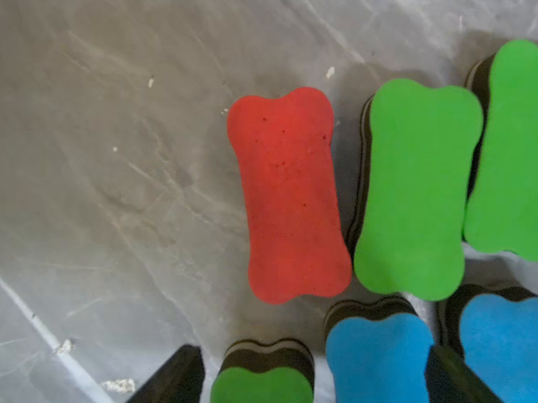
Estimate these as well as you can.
How big a vertical shift, in the gripper frame, aims the gripper at the red eraser @ (278, 130)?
Answer:
5.7 cm up
Is the red eraser @ (278, 130) located at the right of the gripper, in this picture?
Answer:
No
Along the viewing direction, how far away is the red eraser @ (278, 130)?
Answer:
Approximately 10.8 cm
